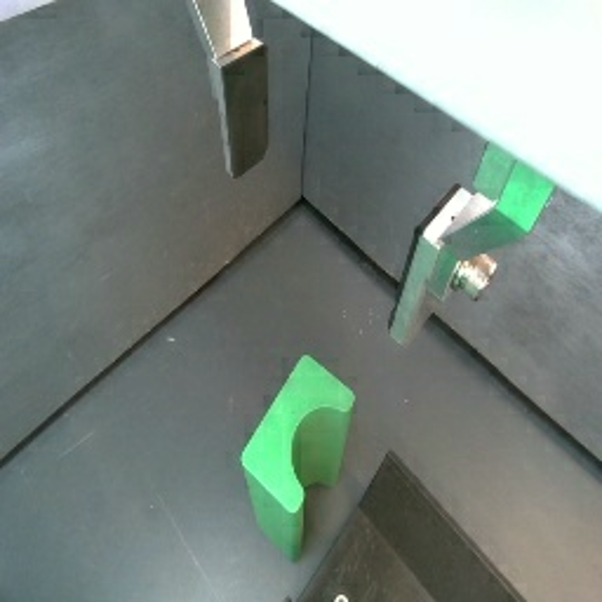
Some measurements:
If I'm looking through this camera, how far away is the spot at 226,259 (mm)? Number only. 369
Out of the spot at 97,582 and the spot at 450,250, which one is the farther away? spot at 97,582
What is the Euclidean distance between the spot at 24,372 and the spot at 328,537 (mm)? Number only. 252
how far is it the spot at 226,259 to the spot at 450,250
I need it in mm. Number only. 282
